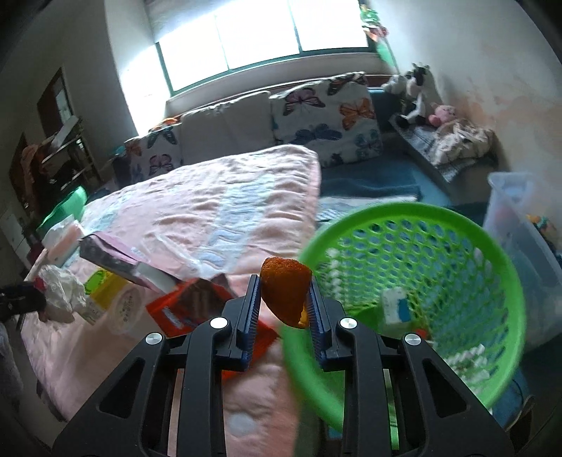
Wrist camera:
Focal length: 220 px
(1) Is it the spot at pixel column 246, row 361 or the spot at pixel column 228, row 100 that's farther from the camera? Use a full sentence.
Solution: When the spot at pixel column 246, row 361 and the spot at pixel column 228, row 100 are compared by camera distance, the farther is the spot at pixel column 228, row 100.
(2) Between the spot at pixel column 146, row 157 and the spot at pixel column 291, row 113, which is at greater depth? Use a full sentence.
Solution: When the spot at pixel column 146, row 157 and the spot at pixel column 291, row 113 are compared by camera distance, the farther is the spot at pixel column 146, row 157.
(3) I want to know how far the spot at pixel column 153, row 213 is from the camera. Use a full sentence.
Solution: From where the picture was taken, the spot at pixel column 153, row 213 is about 42 centimeters away.
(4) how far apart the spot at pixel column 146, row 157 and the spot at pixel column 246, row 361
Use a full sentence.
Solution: The segment joining the spot at pixel column 146, row 157 and the spot at pixel column 246, row 361 has a length of 151 centimeters.
